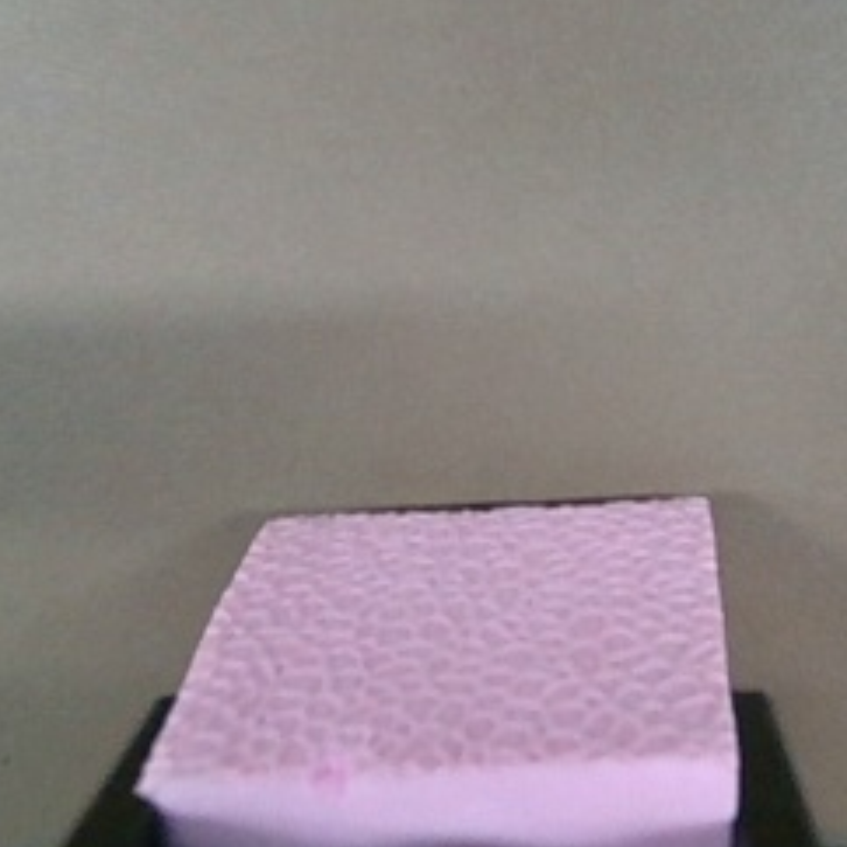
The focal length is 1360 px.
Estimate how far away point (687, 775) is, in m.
0.13
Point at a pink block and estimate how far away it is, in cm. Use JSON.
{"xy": [442, 775], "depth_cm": 12.5}
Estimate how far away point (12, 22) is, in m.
0.17
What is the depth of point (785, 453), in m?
0.17
